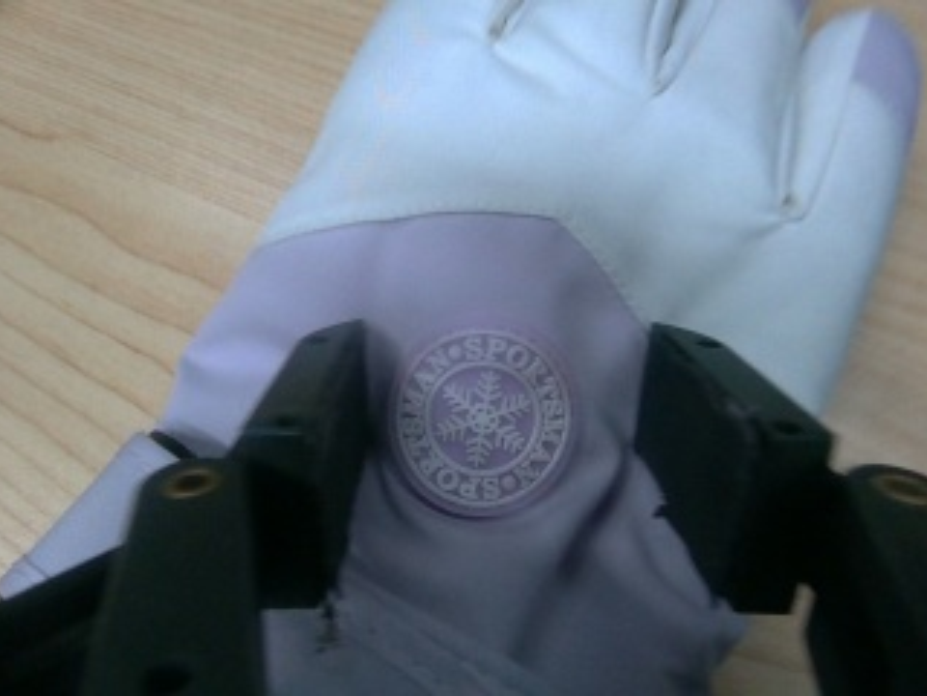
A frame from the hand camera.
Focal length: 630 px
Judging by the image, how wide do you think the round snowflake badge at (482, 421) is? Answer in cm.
Approximately 2.7 centimetres.
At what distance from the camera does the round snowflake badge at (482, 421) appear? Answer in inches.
Approximately 3.8 inches.
